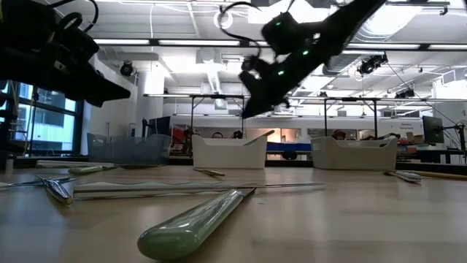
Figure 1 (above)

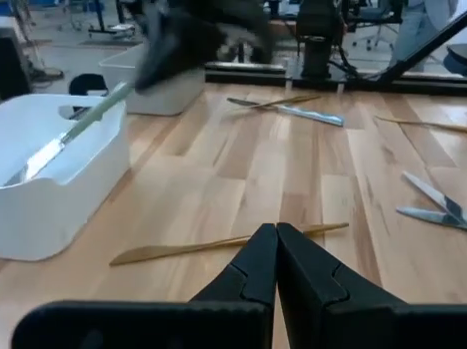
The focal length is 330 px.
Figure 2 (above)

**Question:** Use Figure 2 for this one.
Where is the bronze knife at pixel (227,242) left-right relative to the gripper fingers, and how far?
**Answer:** left: 30 millimetres

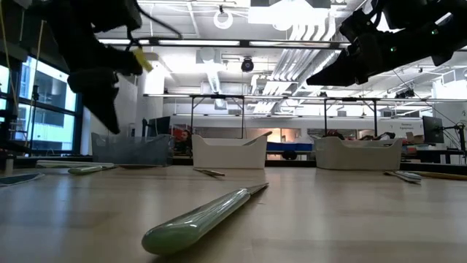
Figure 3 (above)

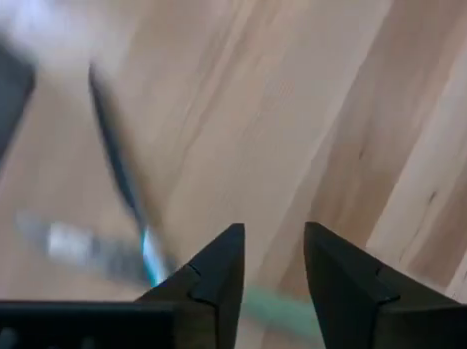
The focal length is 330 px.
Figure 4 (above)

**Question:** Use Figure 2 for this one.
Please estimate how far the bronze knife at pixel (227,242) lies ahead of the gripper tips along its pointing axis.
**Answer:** 163 millimetres

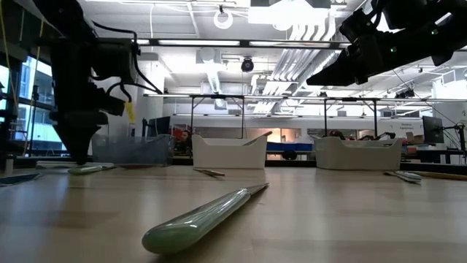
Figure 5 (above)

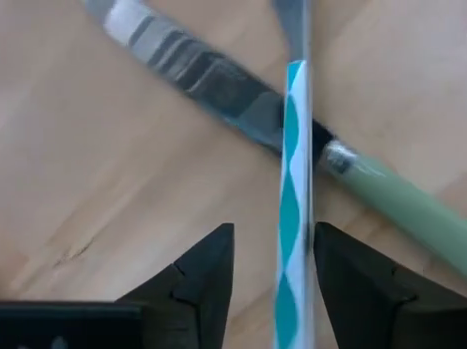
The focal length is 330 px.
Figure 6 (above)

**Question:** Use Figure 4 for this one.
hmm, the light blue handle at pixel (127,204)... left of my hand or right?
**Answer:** left

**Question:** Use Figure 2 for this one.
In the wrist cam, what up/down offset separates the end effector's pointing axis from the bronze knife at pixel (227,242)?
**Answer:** down: 98 millimetres

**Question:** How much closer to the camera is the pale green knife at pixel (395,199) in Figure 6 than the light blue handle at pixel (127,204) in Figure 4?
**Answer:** 79 millimetres

